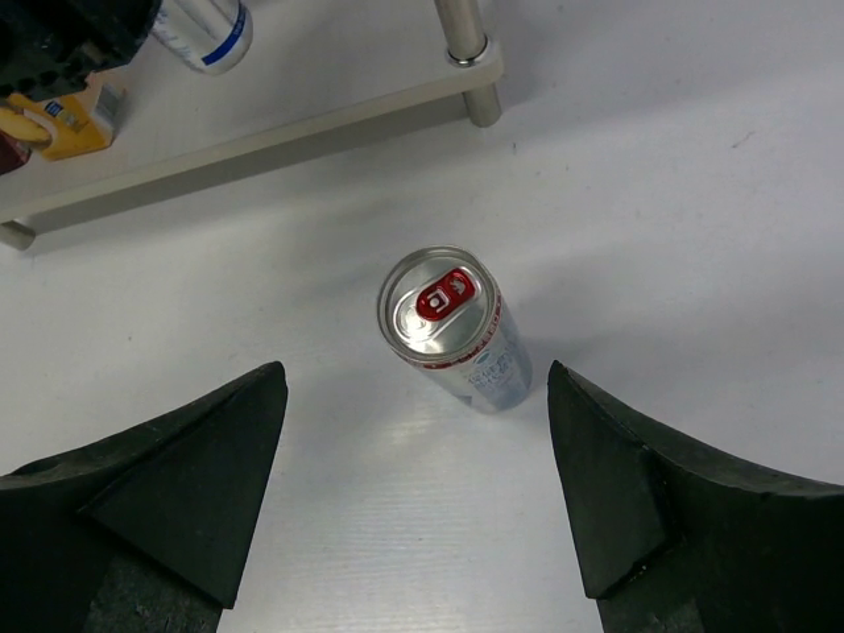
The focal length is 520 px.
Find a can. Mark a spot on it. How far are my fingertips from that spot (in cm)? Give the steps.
Where the fingertips would meet: pixel (414, 378), depth ≈ 14.9 cm
Can: pixel (206, 33), depth ≈ 30.2 cm
Forward = object depth − fingertip depth = 30.2 − 14.9 = 15.3 cm
Right of the fingertips ≈ -12.8 cm
Down from the fingertips ≈ -18.3 cm
Straight-line distance = √(forward² + right² + down²) = √(15.3² + (-12.8)² + (-18.3)²) = 27.1 cm
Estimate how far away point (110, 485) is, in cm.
7.1
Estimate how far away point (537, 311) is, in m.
0.34
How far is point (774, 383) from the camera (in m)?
0.29
